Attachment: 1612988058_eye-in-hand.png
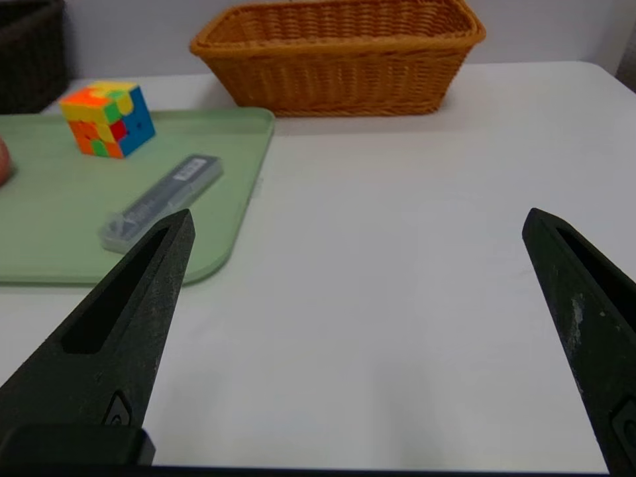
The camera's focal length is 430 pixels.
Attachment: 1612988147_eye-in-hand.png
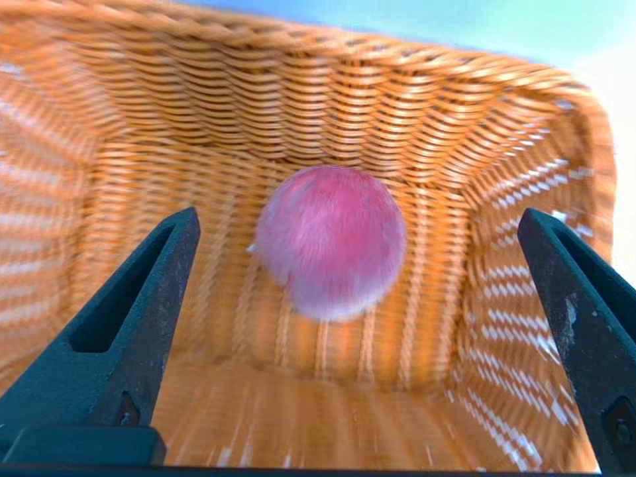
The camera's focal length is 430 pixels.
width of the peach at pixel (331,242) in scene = 0.067 m.
